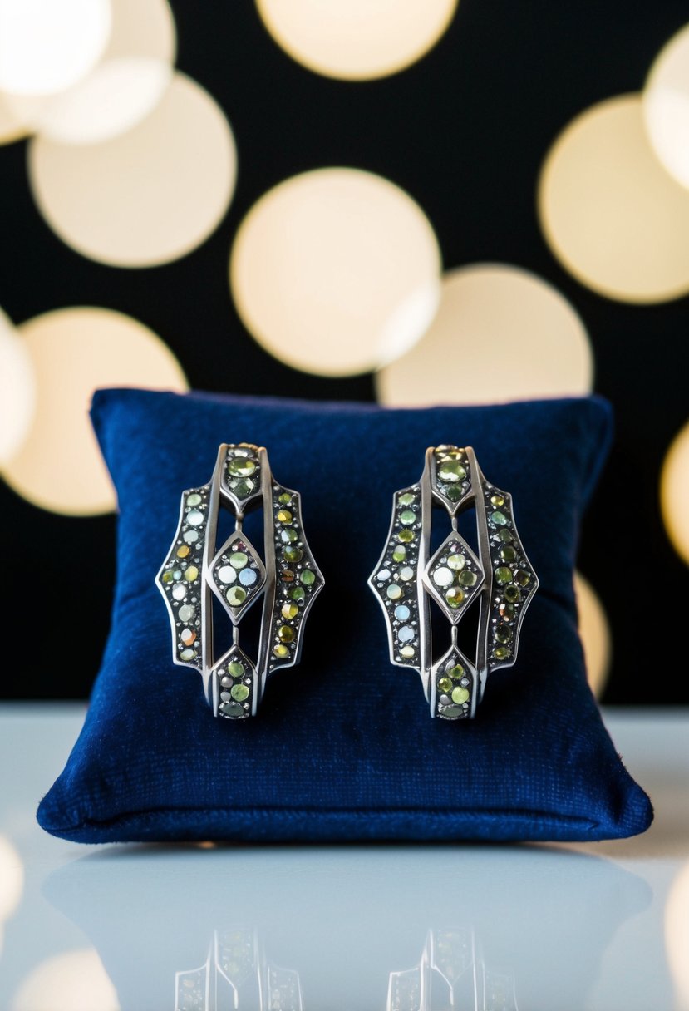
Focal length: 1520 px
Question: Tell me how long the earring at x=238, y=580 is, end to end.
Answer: Approximately 0.043 metres.

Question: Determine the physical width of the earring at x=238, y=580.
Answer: Approximately 0.026 metres.

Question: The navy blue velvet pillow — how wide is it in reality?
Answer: Approximately 0.075 metres.

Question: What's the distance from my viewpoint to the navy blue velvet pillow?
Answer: Approximately 0.242 metres.

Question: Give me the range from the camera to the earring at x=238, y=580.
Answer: Approximately 0.235 metres.

